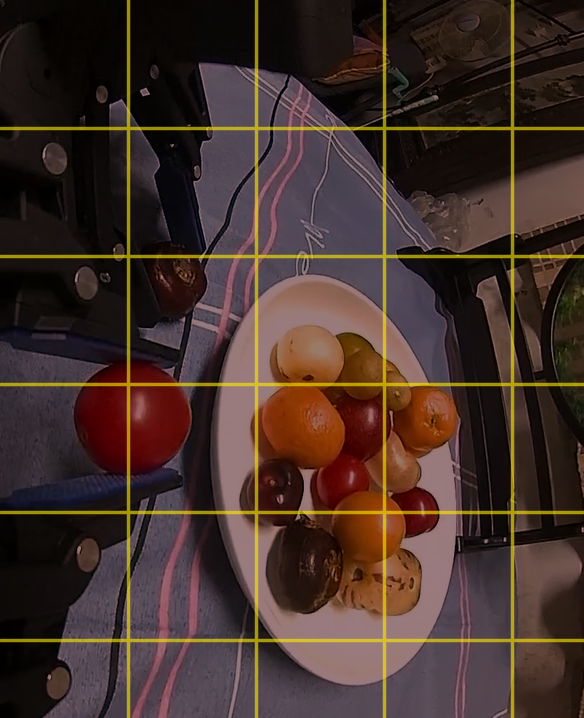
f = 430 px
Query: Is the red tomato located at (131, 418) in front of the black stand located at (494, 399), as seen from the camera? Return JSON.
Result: {"result": true}
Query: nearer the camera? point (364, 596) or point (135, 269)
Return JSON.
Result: {"result": "point (135, 269)"}
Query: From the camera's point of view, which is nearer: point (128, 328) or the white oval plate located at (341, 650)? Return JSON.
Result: {"result": "point (128, 328)"}
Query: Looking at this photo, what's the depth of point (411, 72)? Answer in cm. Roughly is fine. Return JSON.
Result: {"result_cm": 159}
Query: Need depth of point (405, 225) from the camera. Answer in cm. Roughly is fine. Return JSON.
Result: {"result_cm": 53}
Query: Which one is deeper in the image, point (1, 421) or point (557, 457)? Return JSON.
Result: {"result": "point (557, 457)"}
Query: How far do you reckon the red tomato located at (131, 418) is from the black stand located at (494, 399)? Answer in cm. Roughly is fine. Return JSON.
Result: {"result_cm": 43}
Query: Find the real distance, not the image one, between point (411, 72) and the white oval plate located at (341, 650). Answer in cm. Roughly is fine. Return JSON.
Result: {"result_cm": 210}
